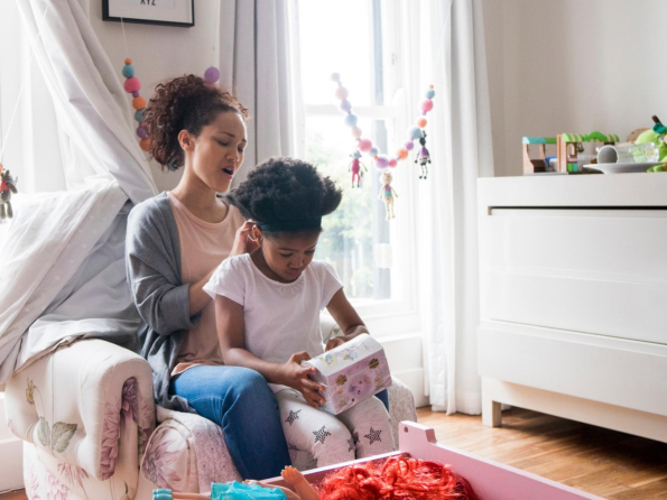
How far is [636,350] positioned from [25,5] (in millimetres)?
2009

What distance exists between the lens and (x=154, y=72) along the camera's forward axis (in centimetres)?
228

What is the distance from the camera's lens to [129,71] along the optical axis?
2.13 metres

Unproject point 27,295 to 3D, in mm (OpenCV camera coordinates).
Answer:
(-739, 110, 1731)

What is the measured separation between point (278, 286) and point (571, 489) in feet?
2.53

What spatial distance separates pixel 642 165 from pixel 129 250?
60.1 inches

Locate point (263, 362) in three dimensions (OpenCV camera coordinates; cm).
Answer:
(-14, 23, 148)

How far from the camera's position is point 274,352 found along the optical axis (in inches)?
62.3

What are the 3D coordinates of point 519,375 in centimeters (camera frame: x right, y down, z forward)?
(63, 43, 253)

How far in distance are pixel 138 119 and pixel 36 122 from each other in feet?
1.06

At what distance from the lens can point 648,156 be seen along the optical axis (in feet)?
7.83

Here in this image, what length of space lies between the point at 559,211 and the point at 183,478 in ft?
5.21

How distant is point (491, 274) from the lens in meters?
2.62

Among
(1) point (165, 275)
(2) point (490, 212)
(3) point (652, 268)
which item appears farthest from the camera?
(2) point (490, 212)

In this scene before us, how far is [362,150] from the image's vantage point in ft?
8.43

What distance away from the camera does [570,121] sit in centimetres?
305

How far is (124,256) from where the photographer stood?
1930 mm

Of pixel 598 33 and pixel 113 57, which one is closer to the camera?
pixel 113 57

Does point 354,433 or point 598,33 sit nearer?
point 354,433

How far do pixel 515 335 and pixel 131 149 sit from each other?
1.41m

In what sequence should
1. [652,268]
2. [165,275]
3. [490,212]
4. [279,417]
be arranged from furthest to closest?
[490,212] > [652,268] > [165,275] > [279,417]

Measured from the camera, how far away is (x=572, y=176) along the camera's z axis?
2.36 metres

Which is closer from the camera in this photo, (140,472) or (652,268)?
(140,472)
